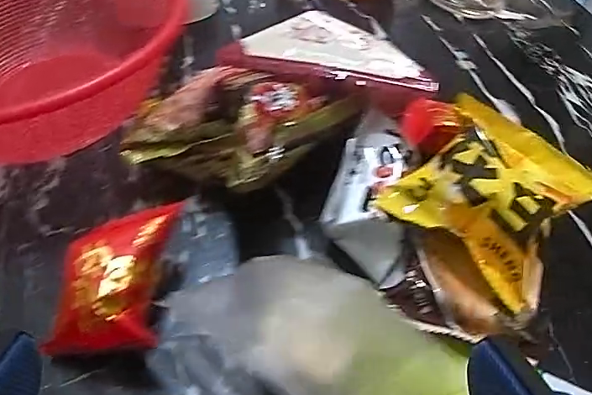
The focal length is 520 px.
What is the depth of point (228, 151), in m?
0.23
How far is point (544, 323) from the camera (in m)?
0.20
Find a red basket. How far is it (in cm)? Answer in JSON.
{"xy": [39, 59], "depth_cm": 32.8}
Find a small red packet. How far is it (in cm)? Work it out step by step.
Pixel: (114, 260)
Edges: (65, 270), (155, 287)
Apparent size = √((155 - 65)² + (287 - 270)²) = 92 px
Real size ≈ 3.5 cm
Depth = focal length · real size / apparent size = 520 · 3.5 / 92 = 19.8 cm
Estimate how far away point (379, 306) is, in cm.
18.7
